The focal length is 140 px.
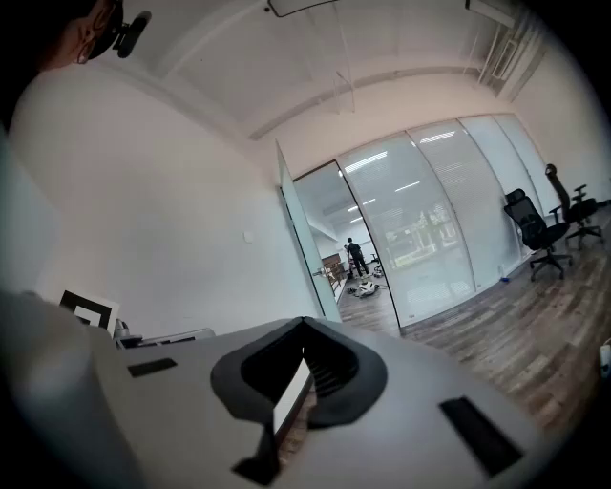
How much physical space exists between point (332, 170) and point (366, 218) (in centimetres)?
84.2

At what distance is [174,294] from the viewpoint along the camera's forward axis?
19.38 inches

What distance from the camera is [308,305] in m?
1.655

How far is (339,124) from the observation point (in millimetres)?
1749

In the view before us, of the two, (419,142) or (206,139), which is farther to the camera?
(419,142)

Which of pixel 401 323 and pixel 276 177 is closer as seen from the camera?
pixel 401 323

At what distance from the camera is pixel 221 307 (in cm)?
69.2

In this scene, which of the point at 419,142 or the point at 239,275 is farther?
the point at 419,142

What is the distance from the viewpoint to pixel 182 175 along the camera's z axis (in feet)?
2.244

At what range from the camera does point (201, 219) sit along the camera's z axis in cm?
75.9

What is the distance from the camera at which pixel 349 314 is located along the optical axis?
2456 millimetres

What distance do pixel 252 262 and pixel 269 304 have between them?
1.148 ft

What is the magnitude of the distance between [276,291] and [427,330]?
1.634 meters

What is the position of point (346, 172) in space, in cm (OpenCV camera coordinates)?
(54.4, -95.4, 174.5)

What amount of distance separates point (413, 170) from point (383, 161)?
1.341 feet

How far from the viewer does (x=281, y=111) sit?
171.8 cm

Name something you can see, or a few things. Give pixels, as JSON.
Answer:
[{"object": "person", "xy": [355, 257]}, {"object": "glass door", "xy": [304, 239]}]

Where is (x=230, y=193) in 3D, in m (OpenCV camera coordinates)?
(-0.611, -0.426, 1.081)
